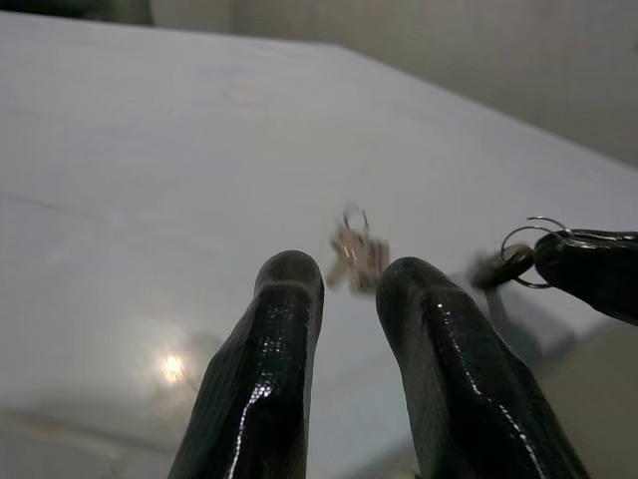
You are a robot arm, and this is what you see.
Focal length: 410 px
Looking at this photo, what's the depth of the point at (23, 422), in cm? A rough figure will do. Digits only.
13
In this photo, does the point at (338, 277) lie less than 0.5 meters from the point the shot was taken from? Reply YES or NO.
YES
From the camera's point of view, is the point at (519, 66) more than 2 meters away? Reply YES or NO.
NO
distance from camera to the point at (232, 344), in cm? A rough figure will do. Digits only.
7
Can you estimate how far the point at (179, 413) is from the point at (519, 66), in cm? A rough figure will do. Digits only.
96
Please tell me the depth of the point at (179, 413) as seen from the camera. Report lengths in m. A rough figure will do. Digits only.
0.14
